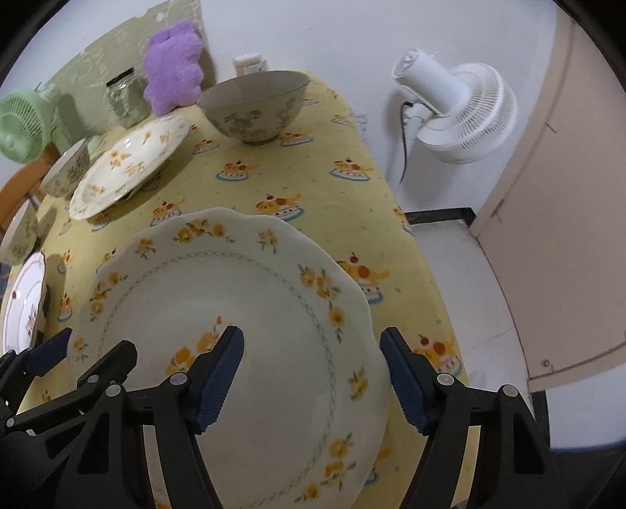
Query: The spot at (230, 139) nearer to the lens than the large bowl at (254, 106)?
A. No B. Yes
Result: A
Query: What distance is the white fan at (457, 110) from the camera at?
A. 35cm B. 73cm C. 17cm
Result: A
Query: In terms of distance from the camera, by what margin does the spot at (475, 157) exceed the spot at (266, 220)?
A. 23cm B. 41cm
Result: A
